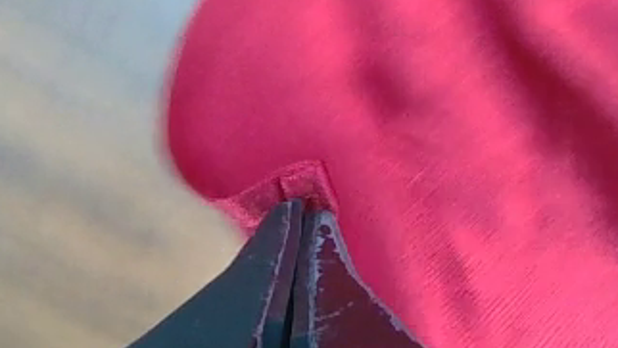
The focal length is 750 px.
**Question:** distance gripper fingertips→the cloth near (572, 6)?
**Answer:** Approx. 8.5 centimeters

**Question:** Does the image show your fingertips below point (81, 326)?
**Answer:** No

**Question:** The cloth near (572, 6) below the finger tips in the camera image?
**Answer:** No

